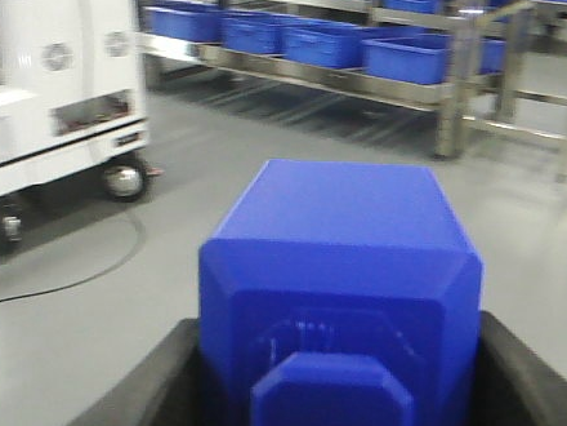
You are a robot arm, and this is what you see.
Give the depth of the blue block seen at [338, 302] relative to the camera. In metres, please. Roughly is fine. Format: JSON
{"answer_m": 0.10}
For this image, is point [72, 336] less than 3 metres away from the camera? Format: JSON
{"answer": true}
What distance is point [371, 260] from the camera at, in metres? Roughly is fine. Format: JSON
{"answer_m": 0.11}
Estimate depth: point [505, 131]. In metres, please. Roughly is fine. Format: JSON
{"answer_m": 2.76}
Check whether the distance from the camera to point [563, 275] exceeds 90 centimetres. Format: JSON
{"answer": true}
